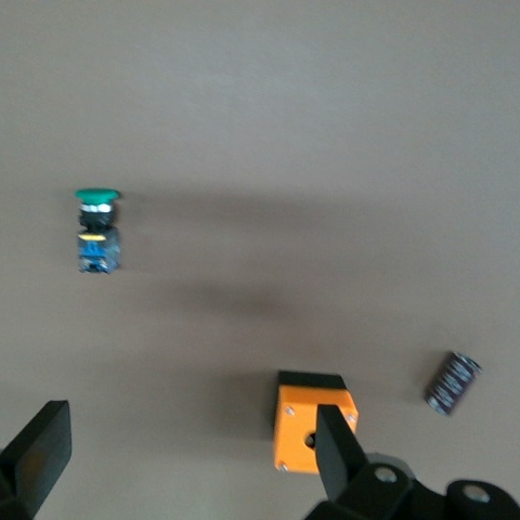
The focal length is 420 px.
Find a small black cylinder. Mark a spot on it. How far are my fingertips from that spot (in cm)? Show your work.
Where the fingertips would meet: at (197, 414), depth ≈ 16.4 cm
Small black cylinder: at (453, 381), depth ≈ 43.1 cm
Forward = object depth - fingertip depth = 43.1 - 16.4 = 26.7 cm
Right of the fingertips ≈ 24.8 cm
Down from the fingertips ≈ 6.5 cm
Total distance = √(forward² + right² + down²) = √(26.7² + 24.8² + 6.5²) = 37.0 cm
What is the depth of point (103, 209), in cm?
39.0
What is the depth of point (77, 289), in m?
0.443
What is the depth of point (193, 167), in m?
0.403
